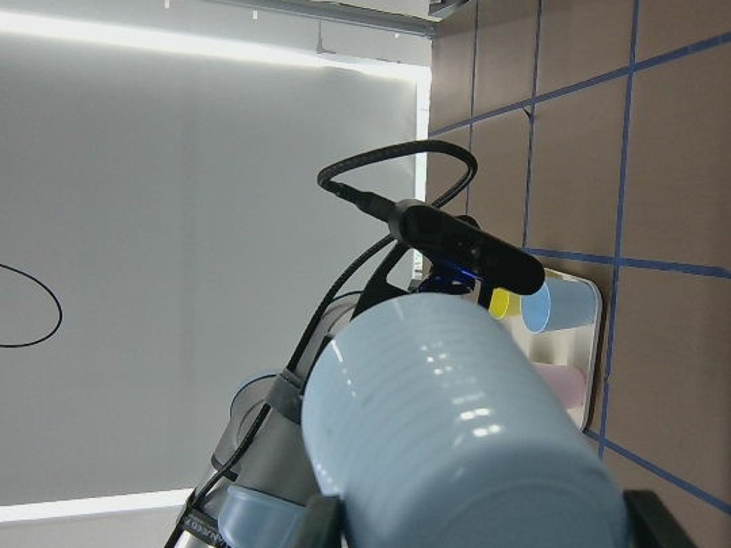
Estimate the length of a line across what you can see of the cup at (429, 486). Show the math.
Actual size ≈ 5.6 cm
Endpoints: (345, 524), (572, 423)
Size in the image = √((572 − 345)² + (524 − 423)²) = 248 px
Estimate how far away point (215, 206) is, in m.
1.633
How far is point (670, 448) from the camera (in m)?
0.716
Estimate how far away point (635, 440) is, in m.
0.774
